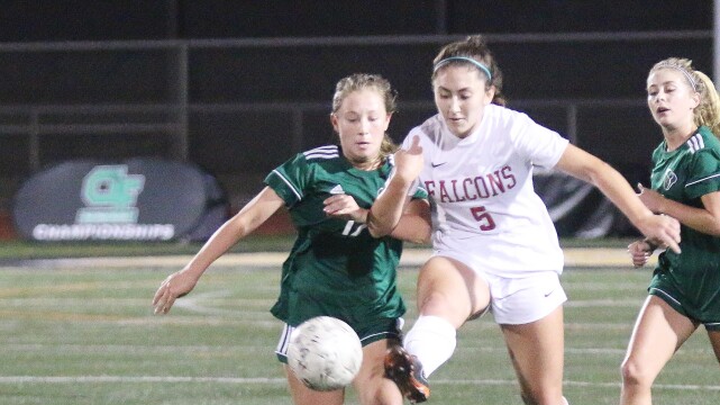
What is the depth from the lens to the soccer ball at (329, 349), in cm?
1280.5
